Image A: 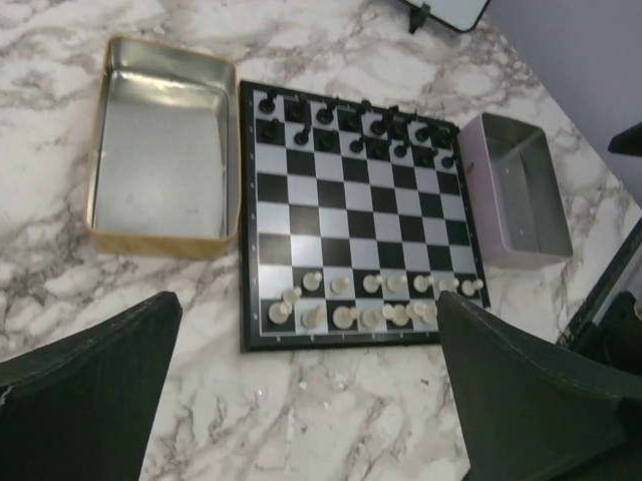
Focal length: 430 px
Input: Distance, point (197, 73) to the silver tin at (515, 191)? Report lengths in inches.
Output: My estimate is 16.9 inches.
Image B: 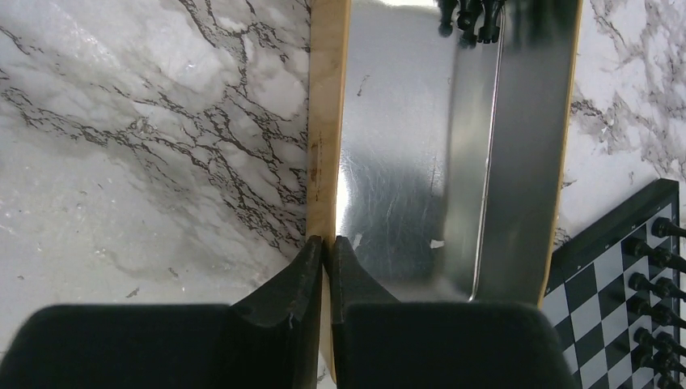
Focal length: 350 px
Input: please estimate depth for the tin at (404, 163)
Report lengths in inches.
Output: 7.7 inches from the camera.
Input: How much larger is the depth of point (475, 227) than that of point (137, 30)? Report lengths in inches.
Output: About 3.1 inches further away.
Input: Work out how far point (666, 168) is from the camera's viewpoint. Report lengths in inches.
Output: Close to 12.1 inches.
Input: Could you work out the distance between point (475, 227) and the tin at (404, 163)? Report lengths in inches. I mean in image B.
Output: Roughly 2.6 inches in a straight line.
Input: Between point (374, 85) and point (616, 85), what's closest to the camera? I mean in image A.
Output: Point (374, 85), it seems.
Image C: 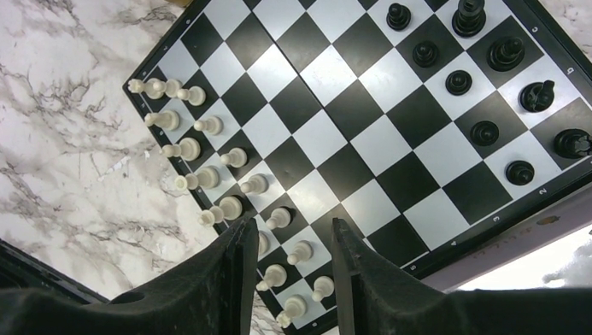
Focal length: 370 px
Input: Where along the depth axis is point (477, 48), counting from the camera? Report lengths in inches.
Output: Its depth is about 9.1 inches.
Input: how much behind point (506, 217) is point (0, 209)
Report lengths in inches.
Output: The gap is 9.3 inches.
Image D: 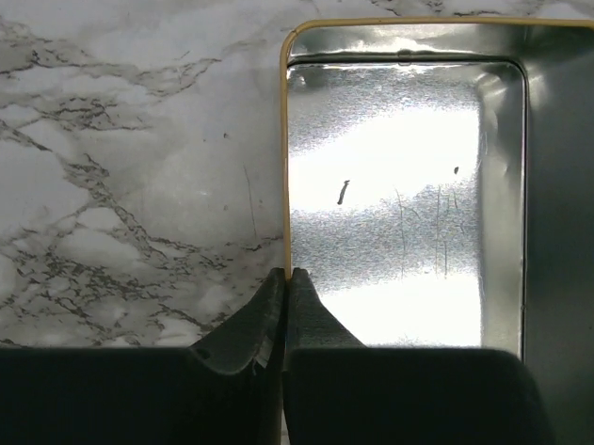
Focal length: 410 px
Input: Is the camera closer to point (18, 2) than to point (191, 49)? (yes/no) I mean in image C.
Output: No
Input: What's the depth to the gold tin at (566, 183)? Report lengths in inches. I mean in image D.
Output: About 6.6 inches.
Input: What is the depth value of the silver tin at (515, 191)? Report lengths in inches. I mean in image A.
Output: About 23.1 inches from the camera.
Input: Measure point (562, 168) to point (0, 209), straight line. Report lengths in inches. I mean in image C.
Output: roughly 23.3 inches
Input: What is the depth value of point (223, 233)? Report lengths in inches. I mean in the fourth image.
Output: Around 7.3 inches.
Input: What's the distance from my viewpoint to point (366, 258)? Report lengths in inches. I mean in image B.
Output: 7.8 inches or so.
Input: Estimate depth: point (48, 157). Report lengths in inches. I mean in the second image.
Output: Maybe 5.5 inches.
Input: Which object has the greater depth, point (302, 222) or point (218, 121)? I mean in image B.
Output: My answer is point (302, 222).
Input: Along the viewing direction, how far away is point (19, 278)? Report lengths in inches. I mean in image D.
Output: The camera is 7.2 inches from point (19, 278).
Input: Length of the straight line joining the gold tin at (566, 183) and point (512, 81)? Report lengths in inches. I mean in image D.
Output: approx 2.1 inches
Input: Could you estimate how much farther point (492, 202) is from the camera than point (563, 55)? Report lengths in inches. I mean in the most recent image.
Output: Point (492, 202) sits 1.0 inches further back.
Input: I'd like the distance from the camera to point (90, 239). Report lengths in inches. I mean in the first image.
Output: Point (90, 239) sits about 14.5 inches away.
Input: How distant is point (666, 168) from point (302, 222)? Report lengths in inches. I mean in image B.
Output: About 13.1 inches apart.
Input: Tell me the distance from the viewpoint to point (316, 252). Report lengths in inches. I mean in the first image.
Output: That's 16.8 inches.
